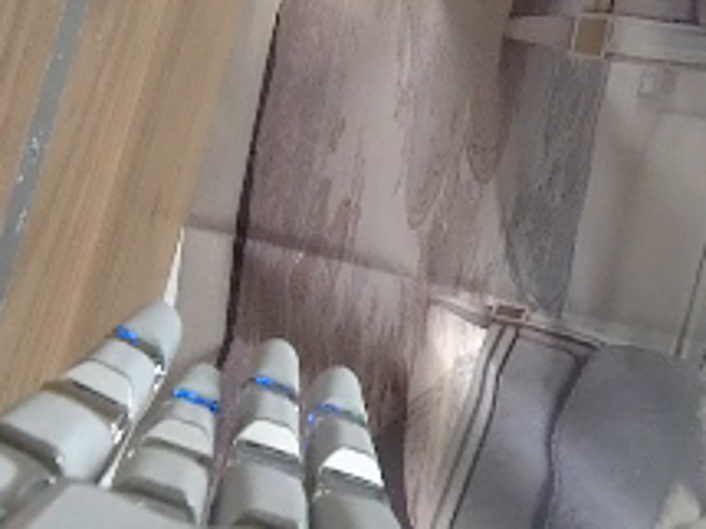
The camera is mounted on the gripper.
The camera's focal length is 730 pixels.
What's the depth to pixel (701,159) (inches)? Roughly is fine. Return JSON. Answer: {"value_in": 19}
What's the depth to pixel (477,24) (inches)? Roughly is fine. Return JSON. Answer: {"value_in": 21}
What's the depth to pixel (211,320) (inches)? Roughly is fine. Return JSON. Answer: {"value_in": 21}
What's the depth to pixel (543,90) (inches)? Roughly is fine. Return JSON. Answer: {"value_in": 21}
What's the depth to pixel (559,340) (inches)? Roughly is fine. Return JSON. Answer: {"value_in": 21}
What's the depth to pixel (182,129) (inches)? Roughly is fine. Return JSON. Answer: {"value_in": 18}
